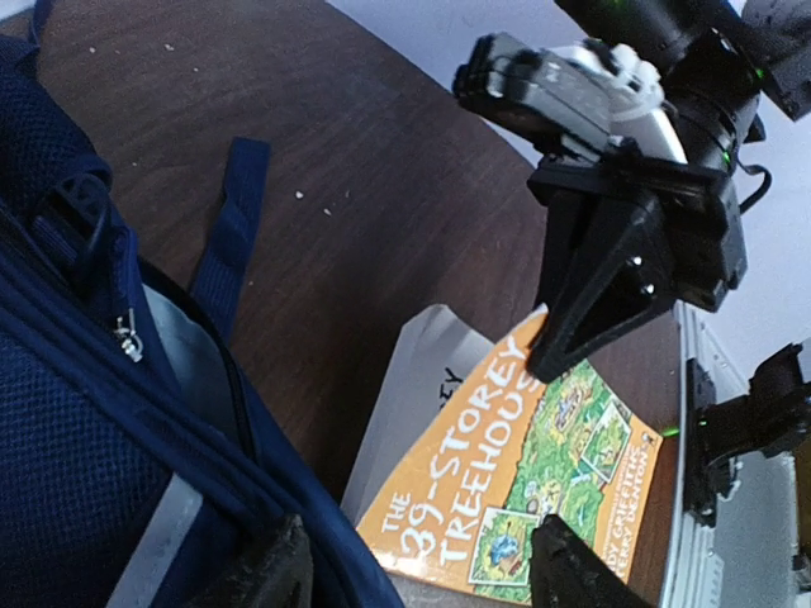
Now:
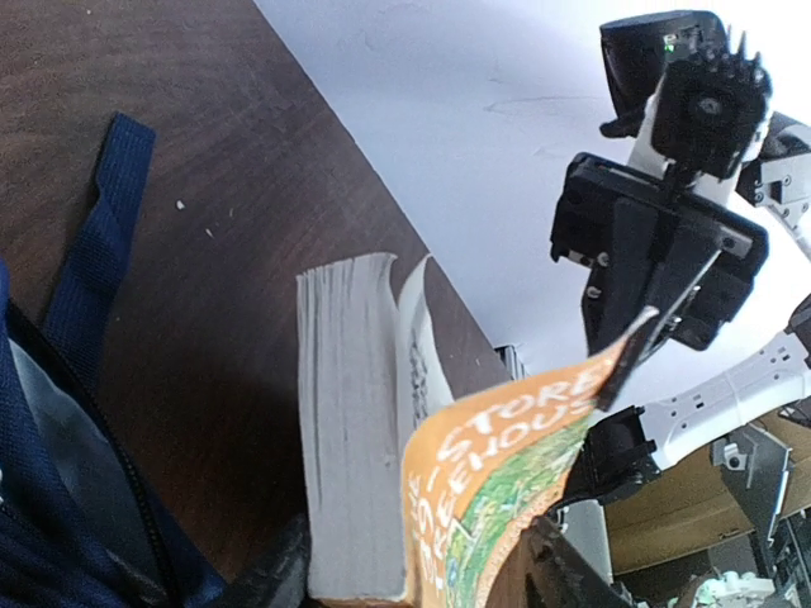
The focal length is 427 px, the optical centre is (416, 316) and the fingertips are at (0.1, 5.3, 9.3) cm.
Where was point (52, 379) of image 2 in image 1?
[187, 315]
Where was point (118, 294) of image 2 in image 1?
[249, 266]
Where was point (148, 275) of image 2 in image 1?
[274, 250]
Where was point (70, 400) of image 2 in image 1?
[199, 328]
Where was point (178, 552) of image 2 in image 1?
[271, 447]
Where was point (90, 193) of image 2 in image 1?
[221, 198]
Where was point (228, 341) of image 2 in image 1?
[349, 292]
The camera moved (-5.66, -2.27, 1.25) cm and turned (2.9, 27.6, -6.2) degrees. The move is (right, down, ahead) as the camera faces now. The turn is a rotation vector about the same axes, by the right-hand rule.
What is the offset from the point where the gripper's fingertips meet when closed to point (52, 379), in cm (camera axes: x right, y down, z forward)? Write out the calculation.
In image 1: (187, 315)
Lens distortion: too large to triangulate
Depth ≈ 7.8 cm
Right of the camera ≈ -9.0 cm
Down from the camera ≈ 1.5 cm
Offset = (right, down, depth) − fingertips = (-9.0, 1.5, 7.8) − (0.1, 5.3, 9.3) = (-9.1, -3.8, -1.5) cm
Between the fingers? no
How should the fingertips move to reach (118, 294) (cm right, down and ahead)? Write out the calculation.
In image 1: (249, 266)
Lens distortion: too large to triangulate
Depth ≈ 13.4 cm
Right of the camera ≈ -11.2 cm
Down from the camera ≈ -0.8 cm
Offset = (right, down, depth) − fingertips = (-11.2, -0.8, 13.4) − (0.1, 5.3, 9.3) = (-11.3, -6.1, 4.1) cm
Between the fingers? no
